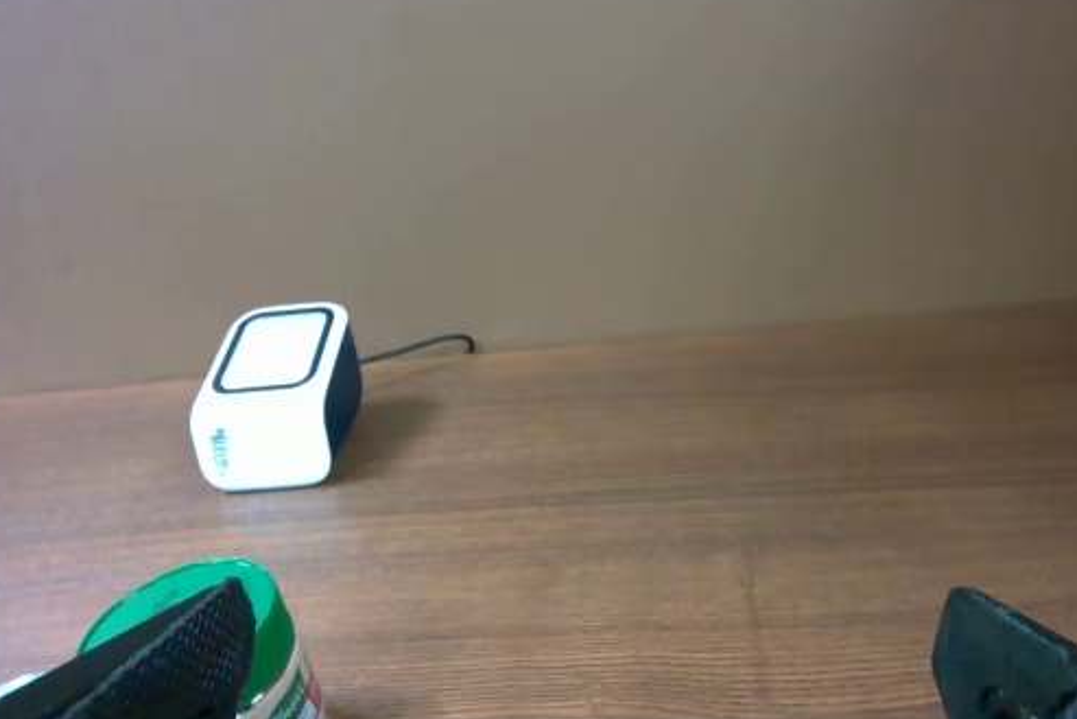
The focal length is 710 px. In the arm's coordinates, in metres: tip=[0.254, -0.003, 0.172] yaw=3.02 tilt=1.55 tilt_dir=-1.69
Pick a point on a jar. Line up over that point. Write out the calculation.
Jar: pixel (282, 715)
Where the gripper would land: below the image
Error right in the image ≈ -0.124 m
Error up in the image ≈ 0.099 m
Image right, in the arm's axes = (cos(yaw), sin(yaw)) = (cos(3.02), sin(3.02)) = (-0.993, 0.121)
Image up, in the arm's axes = (-sin(yaw), cos(yaw)) = (-0.121, -0.993)
Move = error right × image right + error up × image up = -0.124 × (-0.993, 0.121) + 0.099 × (-0.121, -0.993) = (0.111, -0.113) m
Goal = tip + move = (0.254, -0.003) + (0.111, -0.113) = (0.365, -0.116) m
Length of the move = √(0.111² + (-0.113)²) = 0.158 m
Lined up before moving (within 0.02 m)? 0.158 ≥ 0.02, so no
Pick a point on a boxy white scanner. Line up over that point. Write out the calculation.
Boxy white scanner: pixel (278, 398)
Where the gripper would land: below the image
Error right in the image ≈ -0.218 m
Error up in the image ≈ 0.329 m
Image right, in the arm's axes = (cos(yaw), sin(yaw)) = (cos(3.02), sin(3.02)) = (-0.993, 0.121)
Image up, in the arm's axes = (-sin(yaw), cos(yaw)) = (-0.121, -0.993)
Move = error right × image right + error up × image up = -0.218 × (-0.993, 0.121) + 0.329 × (-0.121, -0.993) = (0.177, -0.353) m
Goal = tip + move = (0.254, -0.003) + (0.177, -0.353) = (0.431, -0.356) m
Length of the move = √(0.177² + (-0.353)²) = 0.395 m
Lined up before moving (within 0.02 m)? 0.395 ≥ 0.02, so no
